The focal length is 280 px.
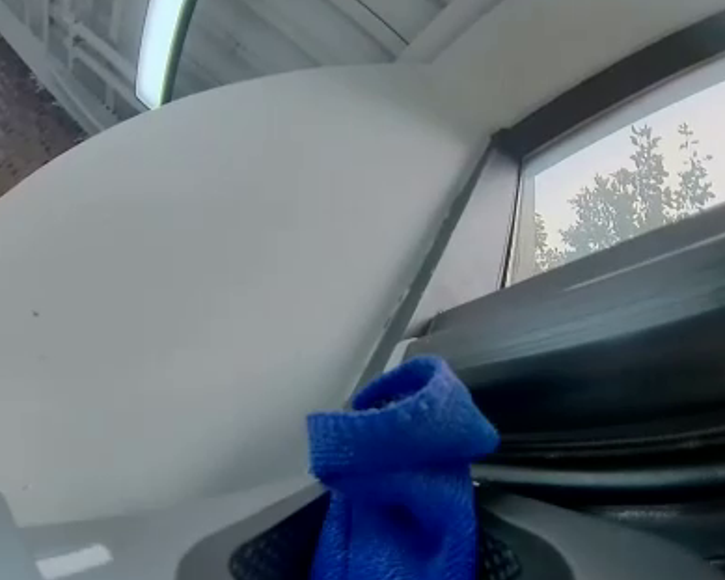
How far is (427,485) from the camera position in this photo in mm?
63

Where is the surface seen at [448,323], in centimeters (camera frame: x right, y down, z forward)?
(6.0, 2.2, 18.9)

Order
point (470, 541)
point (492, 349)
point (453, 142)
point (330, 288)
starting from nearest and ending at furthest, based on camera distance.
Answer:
point (470, 541)
point (492, 349)
point (330, 288)
point (453, 142)

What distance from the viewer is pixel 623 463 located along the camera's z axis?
0.05 meters

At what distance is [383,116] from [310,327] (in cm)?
35.4

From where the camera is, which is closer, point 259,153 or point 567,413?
point 567,413

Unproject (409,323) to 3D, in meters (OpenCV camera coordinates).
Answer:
(0.035, 0.025, 0.210)

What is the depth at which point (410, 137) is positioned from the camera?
0.43 m

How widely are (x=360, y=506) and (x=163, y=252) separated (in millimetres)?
183

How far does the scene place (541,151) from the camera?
665 millimetres

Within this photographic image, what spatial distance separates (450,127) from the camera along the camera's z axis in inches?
21.96

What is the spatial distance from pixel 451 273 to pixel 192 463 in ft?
0.85

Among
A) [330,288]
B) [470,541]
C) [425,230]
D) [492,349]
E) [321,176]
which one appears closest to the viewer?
[470,541]

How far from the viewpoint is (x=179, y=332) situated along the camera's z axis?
0.501ft

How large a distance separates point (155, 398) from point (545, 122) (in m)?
0.95

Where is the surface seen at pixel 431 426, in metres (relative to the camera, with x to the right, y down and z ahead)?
(0.017, 0.033, 0.062)

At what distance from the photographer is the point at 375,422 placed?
2.61 inches

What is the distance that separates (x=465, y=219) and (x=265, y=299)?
256mm

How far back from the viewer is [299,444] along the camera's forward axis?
16.4 cm

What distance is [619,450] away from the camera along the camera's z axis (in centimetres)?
5.8

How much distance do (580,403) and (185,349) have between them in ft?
0.63

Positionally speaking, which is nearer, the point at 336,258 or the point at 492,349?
the point at 492,349

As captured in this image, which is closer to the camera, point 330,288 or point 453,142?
point 330,288
